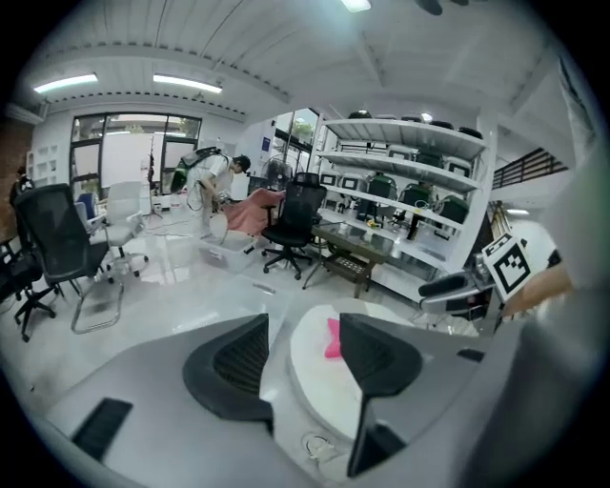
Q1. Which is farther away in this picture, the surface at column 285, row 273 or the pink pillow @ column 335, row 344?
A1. The surface at column 285, row 273 is the farther one.

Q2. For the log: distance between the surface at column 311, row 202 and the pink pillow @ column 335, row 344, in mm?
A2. I'd say 1500 millimeters.

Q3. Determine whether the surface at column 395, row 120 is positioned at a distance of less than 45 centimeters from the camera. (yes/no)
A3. No.

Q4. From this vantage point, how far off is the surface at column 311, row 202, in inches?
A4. The surface at column 311, row 202 sits about 68.5 inches away.

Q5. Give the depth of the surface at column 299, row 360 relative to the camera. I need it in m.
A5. The depth is 0.598 meters.

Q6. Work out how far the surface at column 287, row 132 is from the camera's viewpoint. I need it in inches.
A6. 200.2 inches.

